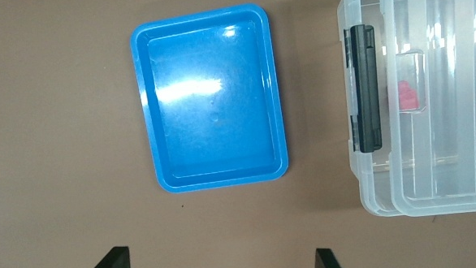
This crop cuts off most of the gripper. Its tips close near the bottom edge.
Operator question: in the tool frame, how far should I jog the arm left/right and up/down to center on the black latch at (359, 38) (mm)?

right: 171 mm, up: 189 mm

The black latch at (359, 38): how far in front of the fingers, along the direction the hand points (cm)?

28.4 cm

